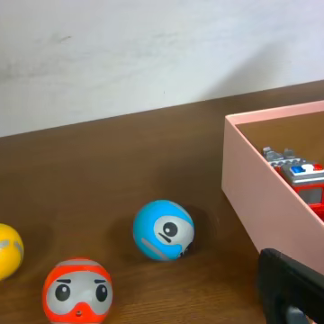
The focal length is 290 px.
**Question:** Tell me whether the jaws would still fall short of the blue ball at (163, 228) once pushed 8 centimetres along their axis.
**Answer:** Yep.

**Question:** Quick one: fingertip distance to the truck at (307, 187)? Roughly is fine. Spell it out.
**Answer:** Twenty-four centimetres.

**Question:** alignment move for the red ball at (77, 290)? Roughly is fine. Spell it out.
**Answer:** Left by three centimetres, then down by eleven centimetres.

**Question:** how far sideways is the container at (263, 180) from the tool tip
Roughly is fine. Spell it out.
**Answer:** Right by thirteen centimetres.

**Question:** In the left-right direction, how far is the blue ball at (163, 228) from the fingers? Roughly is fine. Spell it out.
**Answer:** Right by four centimetres.

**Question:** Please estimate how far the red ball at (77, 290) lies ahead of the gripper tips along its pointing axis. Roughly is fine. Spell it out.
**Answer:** Eight centimetres.

